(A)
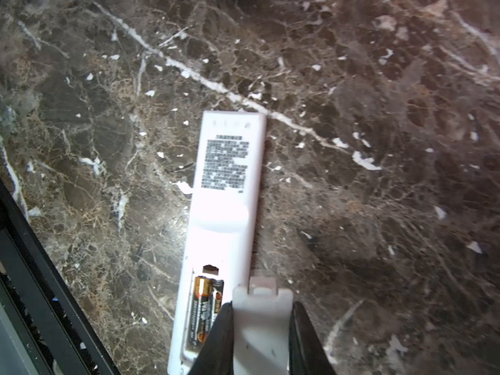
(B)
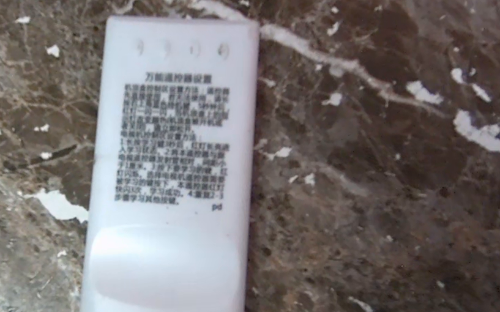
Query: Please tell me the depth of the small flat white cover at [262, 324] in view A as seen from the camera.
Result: 0.082 m or so.
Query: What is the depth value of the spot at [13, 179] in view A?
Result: About 0.218 m.
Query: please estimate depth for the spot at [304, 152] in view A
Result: The spot at [304, 152] in view A sits about 0.161 m away.
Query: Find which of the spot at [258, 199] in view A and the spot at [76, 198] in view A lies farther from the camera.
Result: The spot at [76, 198] in view A is farther.
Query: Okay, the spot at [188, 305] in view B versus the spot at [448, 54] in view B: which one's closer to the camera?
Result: The spot at [188, 305] in view B sits closer.
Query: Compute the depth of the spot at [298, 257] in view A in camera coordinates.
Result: That's 0.153 m.
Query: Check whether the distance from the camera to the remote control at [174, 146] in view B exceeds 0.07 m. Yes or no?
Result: Yes
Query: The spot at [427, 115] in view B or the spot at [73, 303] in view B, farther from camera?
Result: The spot at [427, 115] in view B, it's more distant.
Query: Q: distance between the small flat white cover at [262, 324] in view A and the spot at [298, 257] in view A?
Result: They're about 0.078 m apart.
